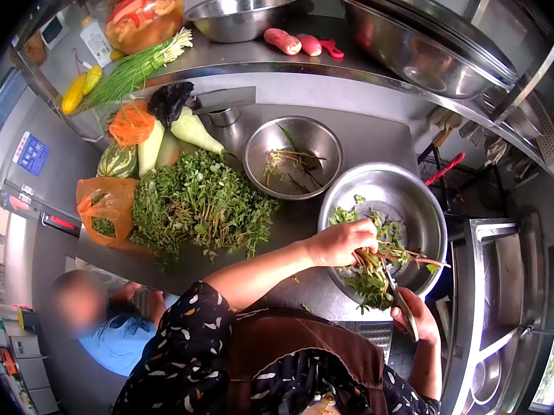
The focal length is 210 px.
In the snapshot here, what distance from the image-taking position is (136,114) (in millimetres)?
641

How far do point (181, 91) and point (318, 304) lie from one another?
815 mm

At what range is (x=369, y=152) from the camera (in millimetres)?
709

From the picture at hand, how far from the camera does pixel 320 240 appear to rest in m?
0.340

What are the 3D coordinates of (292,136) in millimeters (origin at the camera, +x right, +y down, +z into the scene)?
(49, -228, 658)

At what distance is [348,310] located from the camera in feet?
1.740

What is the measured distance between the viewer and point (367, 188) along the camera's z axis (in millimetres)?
616

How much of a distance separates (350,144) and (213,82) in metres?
0.581

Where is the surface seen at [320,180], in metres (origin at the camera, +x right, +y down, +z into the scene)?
(0.136, -0.086, 0.655)

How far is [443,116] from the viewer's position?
0.529 m

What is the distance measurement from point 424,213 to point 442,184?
0.288 metres

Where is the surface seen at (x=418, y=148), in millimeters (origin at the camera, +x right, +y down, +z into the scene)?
(668, -293, 825)

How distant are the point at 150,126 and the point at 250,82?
405mm

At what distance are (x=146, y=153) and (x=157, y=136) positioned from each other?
3.56 inches

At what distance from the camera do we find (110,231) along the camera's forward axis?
52.1 centimetres

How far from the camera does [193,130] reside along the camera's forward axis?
66.4cm

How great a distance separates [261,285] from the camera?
325 millimetres
